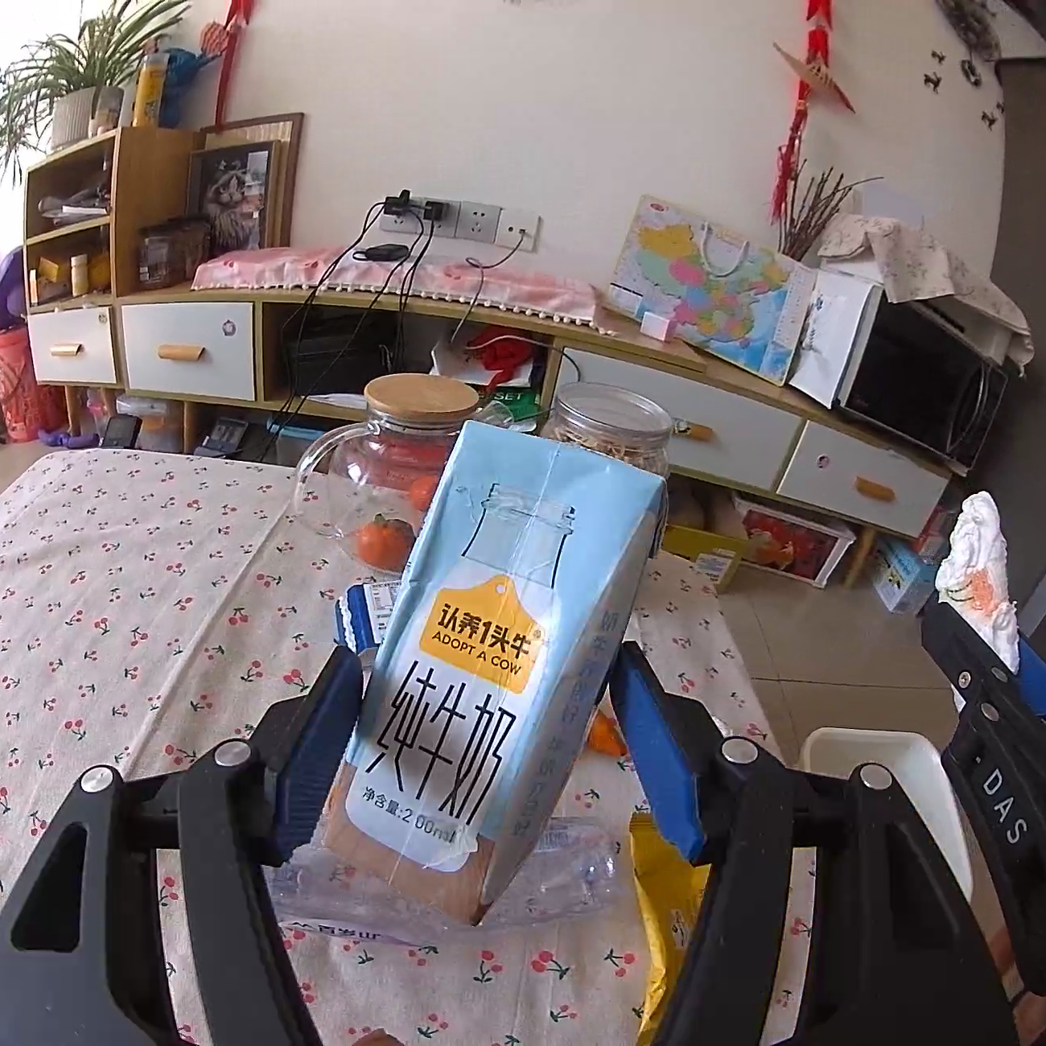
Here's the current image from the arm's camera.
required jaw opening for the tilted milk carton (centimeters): 5
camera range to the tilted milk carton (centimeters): 10
